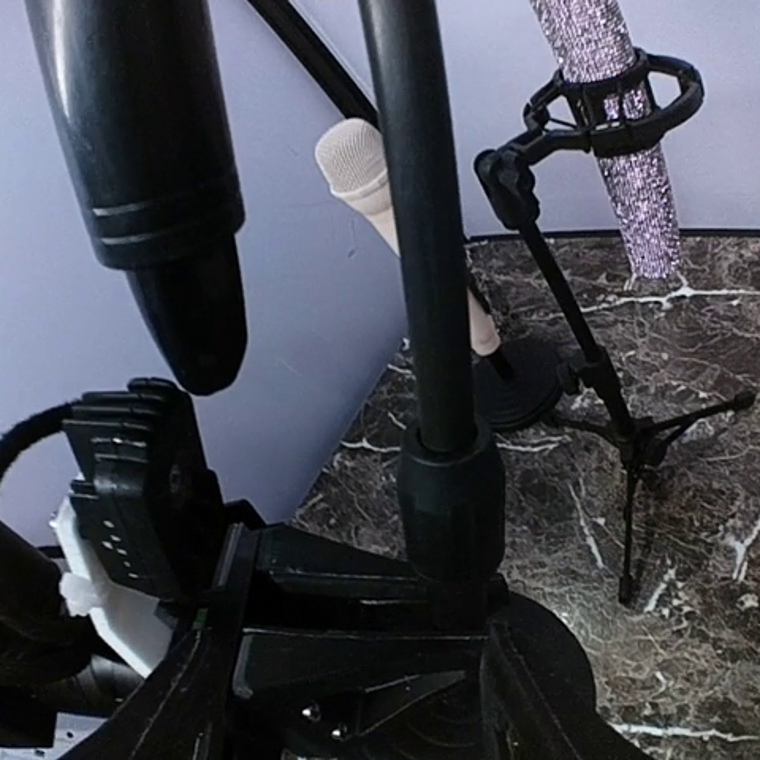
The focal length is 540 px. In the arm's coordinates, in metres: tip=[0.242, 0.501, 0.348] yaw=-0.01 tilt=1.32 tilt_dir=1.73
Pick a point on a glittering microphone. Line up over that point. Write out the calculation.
Glittering microphone: pixel (604, 64)
Where the gripper would land: (631, 748)
Gap right in the image ≈ 0.139 m (as if seen from straight overhead; perspective puts the point's pixel left of the landing spot)
Gap up in the image ≈ 0.220 m
Image right, in the arm's axes = (cos(yaw), sin(yaw)) = (cos(-0.01), sin(-0.01)) = (1.000, -0.010)
Image up, in the arm's axes = (-sin(yaw), cos(yaw)) = (0.010, 1.000)
Move = gap right * image right + gap up * image up = 0.139 * (1.000, -0.010) + 0.220 * (0.010, 1.000) = (0.141, 0.219) m
New position = tip + move = (0.242, 0.501) + (0.141, 0.219) = (0.383, 0.720) m
Length of the move = sqrt(0.141^2 + 0.219^2) = 0.260 m
Already lined up (within 0.02 m)? 0.260 >= 0.02, so no
